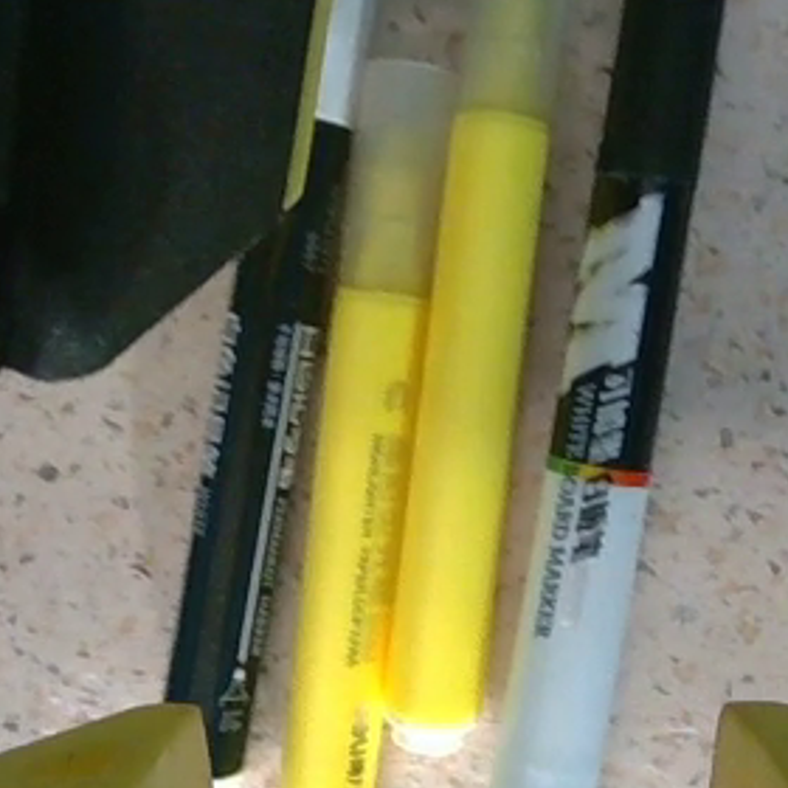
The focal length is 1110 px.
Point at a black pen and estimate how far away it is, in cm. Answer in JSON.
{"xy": [280, 305], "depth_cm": 17.1}
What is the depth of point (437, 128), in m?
0.175
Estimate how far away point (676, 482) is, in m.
0.172
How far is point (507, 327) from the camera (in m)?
0.168
